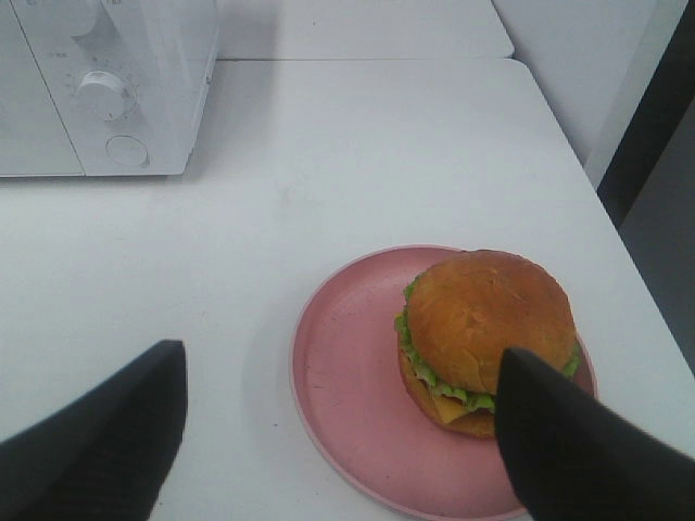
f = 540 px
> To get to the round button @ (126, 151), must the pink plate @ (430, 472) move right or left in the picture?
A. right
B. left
B
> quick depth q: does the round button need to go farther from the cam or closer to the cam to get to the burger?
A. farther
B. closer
B
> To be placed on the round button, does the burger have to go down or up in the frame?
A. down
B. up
B
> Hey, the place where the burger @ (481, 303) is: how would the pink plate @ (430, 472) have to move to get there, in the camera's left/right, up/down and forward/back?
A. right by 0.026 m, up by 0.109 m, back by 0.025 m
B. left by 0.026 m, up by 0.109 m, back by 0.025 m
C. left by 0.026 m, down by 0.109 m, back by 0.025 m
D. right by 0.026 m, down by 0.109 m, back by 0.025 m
A
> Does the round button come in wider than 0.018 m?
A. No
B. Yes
B
